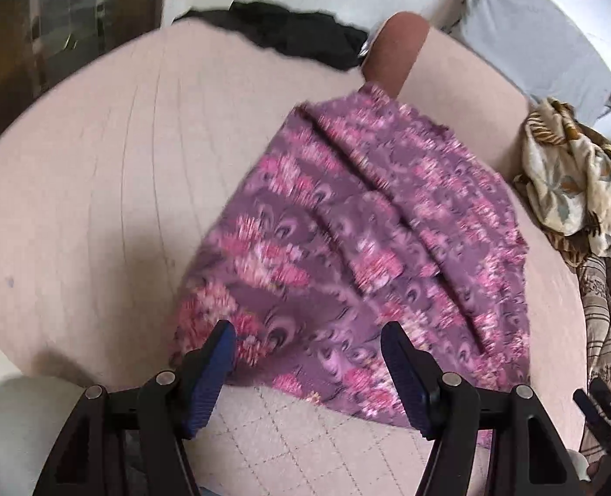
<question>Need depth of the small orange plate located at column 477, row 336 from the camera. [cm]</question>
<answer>I can't tell, because I don't see any small orange plate.</answer>
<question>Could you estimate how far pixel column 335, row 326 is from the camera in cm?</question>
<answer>Pixel column 335, row 326 has a depth from the camera of 19cm.</answer>
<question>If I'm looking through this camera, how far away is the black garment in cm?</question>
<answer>Seen from the camera, the black garment lies at a depth of 42cm.</answer>
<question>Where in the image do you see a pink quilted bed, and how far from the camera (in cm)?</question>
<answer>column 96, row 197, 20cm</answer>
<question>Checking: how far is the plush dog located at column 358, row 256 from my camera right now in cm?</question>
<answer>I don't see any plush dog in this image.</answer>
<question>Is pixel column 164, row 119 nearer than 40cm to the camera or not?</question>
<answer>Yes.</answer>
